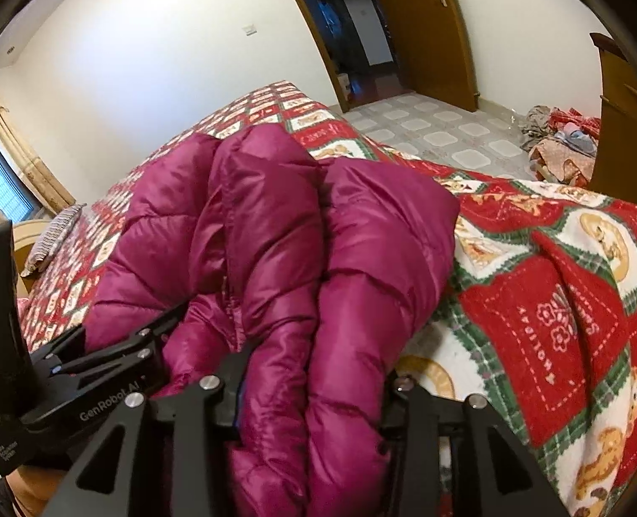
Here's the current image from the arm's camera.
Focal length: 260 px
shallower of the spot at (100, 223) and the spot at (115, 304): the spot at (115, 304)
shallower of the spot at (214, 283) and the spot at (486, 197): the spot at (214, 283)
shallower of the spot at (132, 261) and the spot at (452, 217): the spot at (452, 217)
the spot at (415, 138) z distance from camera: 56.7 in
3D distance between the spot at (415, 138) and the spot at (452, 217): 64.1 in
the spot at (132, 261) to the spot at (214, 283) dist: 2.8 in
